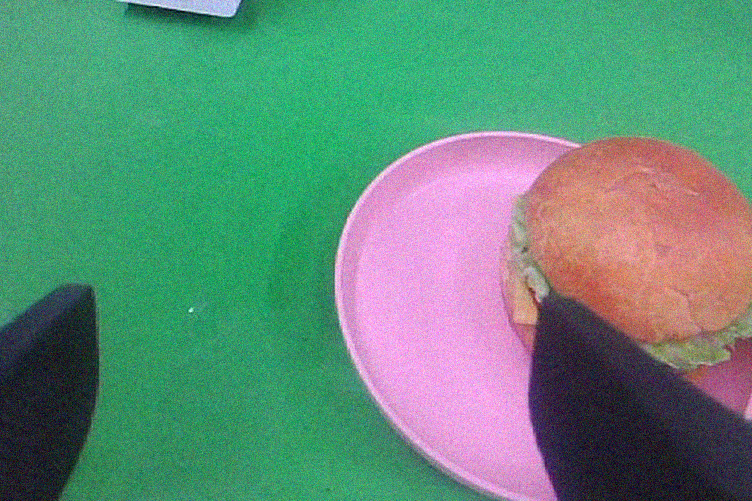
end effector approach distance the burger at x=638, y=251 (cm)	15
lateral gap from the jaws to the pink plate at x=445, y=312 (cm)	7 to the right
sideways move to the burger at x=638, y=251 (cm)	12 to the right
